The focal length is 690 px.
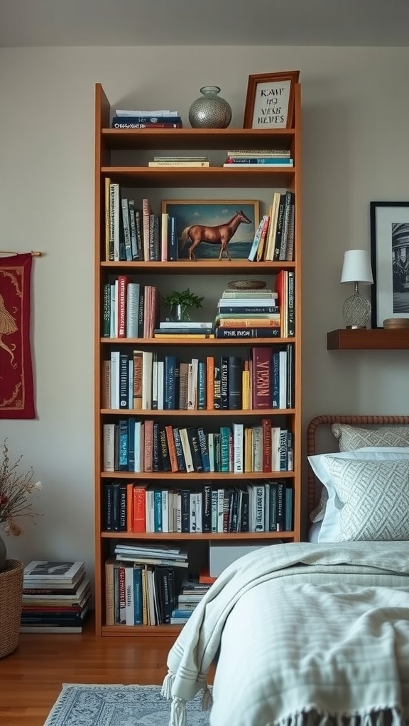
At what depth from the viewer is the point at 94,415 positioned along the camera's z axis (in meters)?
3.30

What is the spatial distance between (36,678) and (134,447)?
1.02m

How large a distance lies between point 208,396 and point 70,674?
1.27m

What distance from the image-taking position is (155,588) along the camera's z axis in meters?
3.12

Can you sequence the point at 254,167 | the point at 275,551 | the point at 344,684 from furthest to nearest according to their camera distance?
1. the point at 254,167
2. the point at 275,551
3. the point at 344,684

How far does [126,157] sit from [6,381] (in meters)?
1.25

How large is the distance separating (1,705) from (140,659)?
2.01 feet

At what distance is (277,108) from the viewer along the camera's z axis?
3223 millimetres

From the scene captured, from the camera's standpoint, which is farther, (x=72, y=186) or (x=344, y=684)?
(x=72, y=186)

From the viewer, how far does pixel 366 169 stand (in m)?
3.41

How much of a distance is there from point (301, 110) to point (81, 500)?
7.18 feet

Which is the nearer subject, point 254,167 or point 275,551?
point 275,551

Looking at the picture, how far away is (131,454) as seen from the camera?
3164 mm

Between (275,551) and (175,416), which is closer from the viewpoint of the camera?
(275,551)

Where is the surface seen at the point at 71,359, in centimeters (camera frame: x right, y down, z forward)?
(-65, -2, 341)

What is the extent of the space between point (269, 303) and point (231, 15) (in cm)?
130

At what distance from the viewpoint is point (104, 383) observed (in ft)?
10.4

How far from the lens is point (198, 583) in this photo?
3.19 m

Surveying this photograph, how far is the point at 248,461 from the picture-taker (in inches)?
124

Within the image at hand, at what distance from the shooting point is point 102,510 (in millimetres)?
3168

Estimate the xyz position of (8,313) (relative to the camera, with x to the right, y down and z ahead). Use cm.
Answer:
(-97, -24, 341)

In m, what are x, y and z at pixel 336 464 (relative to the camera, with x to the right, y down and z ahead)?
(0.51, 0.40, 2.71)

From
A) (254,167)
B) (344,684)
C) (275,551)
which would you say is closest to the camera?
(344,684)
